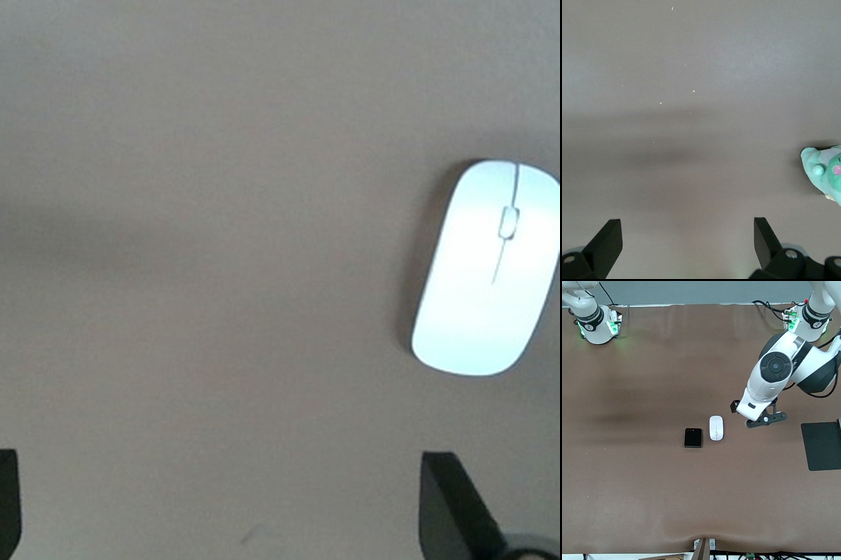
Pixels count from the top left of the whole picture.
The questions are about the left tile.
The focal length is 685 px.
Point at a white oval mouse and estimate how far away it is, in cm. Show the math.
Pixel: (488, 267)
Opposite edges: (462, 375), (522, 166)
Span in the image = sqrt((522 - 462)^2 + (375 - 166)^2) = 217 px
Physical span ≈ 11.0 cm
Depth = focal length * physical span / span in the image = 685 * 11.0 / 217 = 34.7 cm
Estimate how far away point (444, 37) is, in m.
0.32
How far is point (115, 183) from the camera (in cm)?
34.8
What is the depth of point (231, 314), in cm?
36.4
